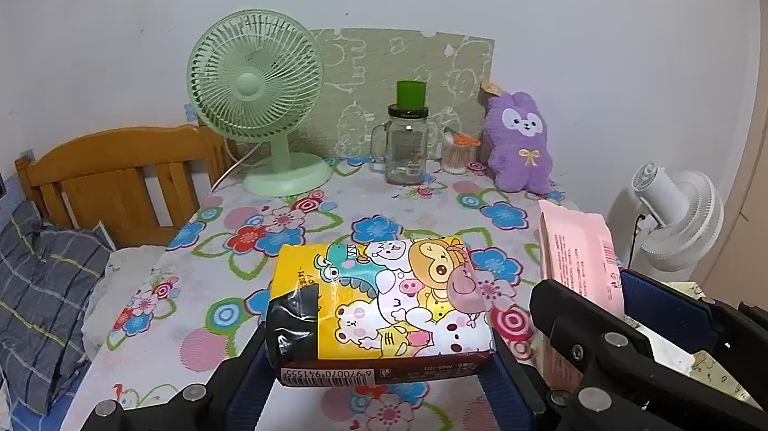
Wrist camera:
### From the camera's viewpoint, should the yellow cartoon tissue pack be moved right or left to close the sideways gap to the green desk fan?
Left.

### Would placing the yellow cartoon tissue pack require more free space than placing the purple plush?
No.

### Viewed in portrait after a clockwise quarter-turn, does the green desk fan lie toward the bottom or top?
Top.

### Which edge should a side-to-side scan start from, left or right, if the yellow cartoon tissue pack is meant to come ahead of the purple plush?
Left.

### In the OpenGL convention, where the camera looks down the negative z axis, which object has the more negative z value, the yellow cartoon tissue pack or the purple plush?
The purple plush.

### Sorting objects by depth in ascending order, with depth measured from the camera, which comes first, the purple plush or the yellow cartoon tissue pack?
The yellow cartoon tissue pack.

